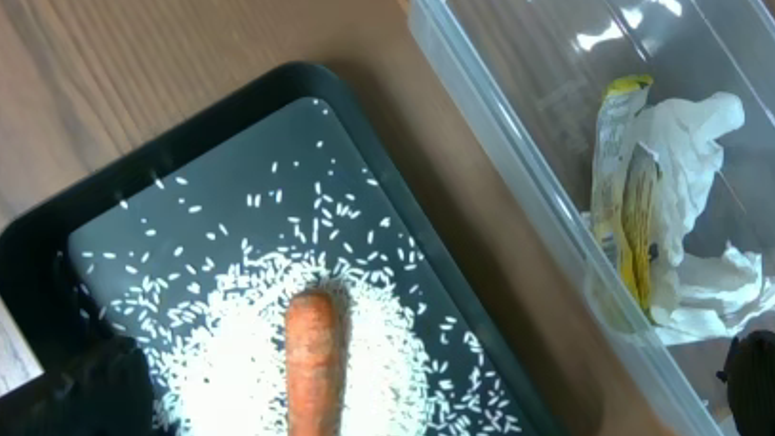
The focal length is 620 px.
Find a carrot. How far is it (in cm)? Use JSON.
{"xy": [313, 341], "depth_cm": 31.1}
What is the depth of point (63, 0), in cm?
34.2
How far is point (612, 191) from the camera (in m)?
0.306
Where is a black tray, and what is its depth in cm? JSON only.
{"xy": [42, 278], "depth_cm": 31.6}
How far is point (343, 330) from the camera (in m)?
0.334
